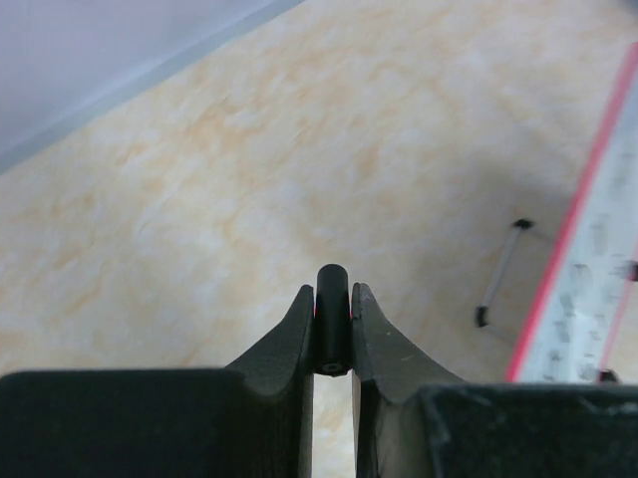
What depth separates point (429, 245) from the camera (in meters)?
0.535

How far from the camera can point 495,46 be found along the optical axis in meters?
0.634

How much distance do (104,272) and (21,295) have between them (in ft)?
0.286

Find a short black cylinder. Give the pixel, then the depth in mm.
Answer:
[333,299], 136 mm

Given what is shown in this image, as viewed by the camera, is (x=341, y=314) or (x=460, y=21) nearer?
(x=341, y=314)

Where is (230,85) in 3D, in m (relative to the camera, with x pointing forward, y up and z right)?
(0.574, 0.204, -0.116)

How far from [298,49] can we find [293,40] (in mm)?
16

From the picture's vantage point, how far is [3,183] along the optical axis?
512mm

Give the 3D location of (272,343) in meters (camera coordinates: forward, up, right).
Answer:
(0.099, -0.024, -0.010)

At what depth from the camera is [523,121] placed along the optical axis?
599 mm

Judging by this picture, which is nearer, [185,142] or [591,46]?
[185,142]

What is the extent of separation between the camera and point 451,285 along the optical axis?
1.716 ft

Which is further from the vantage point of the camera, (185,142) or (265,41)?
(265,41)

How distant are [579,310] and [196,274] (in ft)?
1.286

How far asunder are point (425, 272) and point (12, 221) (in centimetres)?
48.4

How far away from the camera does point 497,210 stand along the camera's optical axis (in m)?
0.557

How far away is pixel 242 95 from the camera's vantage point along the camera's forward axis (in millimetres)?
572

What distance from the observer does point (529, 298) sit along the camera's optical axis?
0.526 m
